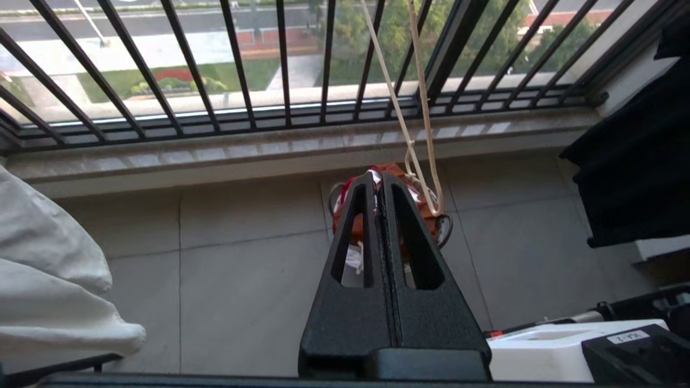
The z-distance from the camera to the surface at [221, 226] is 4.7 feet.
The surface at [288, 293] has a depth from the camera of 4.6 feet.
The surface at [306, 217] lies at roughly 4.9 feet from the camera.
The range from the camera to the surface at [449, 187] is 5.3 feet.
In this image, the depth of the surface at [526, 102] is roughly 4.7 feet.
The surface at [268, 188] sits 5.0 feet from the camera.
